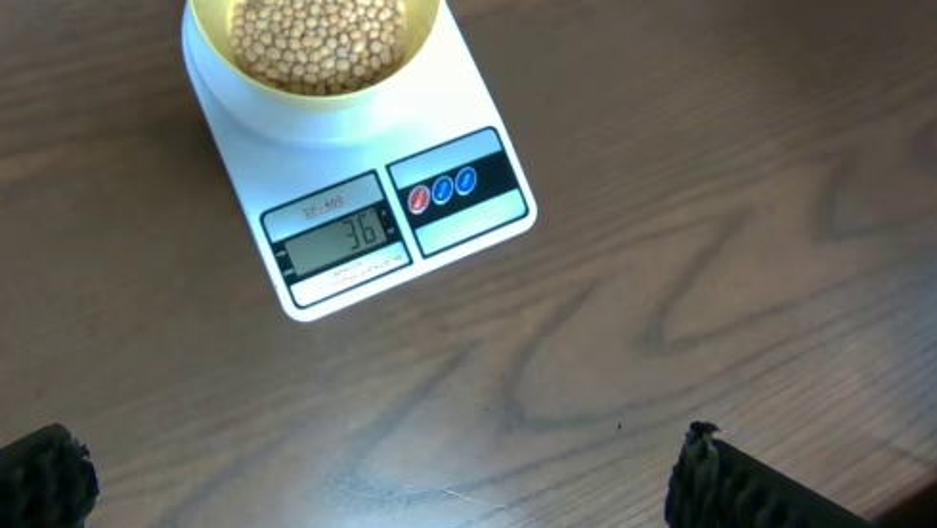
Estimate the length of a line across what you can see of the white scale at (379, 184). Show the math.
Real size ≈ 14.9 cm
Edge pixels: (227, 172), (476, 73)
Size in the image = √((476 − 227)² + (172 − 73)²) = 268 px
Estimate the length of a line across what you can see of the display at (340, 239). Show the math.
Real size ≈ 5.1 cm
Edge pixels: (291, 259), (380, 223)
Size in the image = √((380 − 291)² + (259 − 223)²) = 96 px
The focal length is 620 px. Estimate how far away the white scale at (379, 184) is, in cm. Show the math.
Distance = focal length × real size / size in the image = 620 × 14.9 / 268 = 34.5 cm
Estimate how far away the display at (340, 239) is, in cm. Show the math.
Distance = focal length × real size / size in the image = 620 × 5.1 / 96 = 32.9 cm
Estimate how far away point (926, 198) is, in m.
0.396
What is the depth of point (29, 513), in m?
0.083
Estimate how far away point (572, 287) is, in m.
0.359
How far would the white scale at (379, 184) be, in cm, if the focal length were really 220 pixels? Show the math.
Distance = focal length × real size / size in the image = 220 × 14.9 / 268 = 12.2 cm
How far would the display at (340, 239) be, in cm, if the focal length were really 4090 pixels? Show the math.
Distance = focal length × real size / size in the image = 4090 × 5.1 / 96 = 217.3 cm
